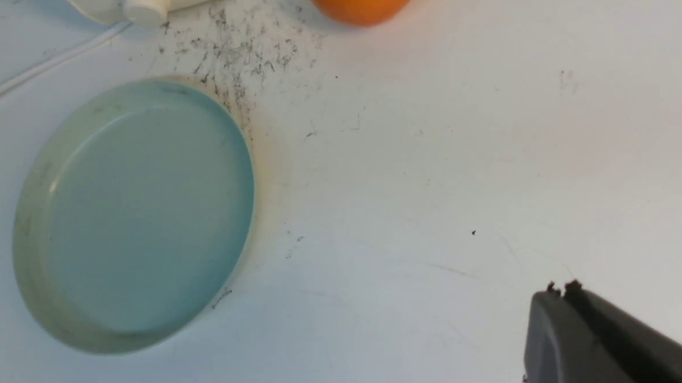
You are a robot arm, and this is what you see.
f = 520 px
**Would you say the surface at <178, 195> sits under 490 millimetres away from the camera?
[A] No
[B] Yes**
[B]

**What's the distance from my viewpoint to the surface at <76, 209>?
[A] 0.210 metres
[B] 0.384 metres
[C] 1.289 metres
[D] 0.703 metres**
[B]

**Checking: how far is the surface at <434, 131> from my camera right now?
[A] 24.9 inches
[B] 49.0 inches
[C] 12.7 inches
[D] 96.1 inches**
[C]

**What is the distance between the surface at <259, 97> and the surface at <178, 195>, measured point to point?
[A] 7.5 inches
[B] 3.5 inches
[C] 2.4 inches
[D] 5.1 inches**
[B]

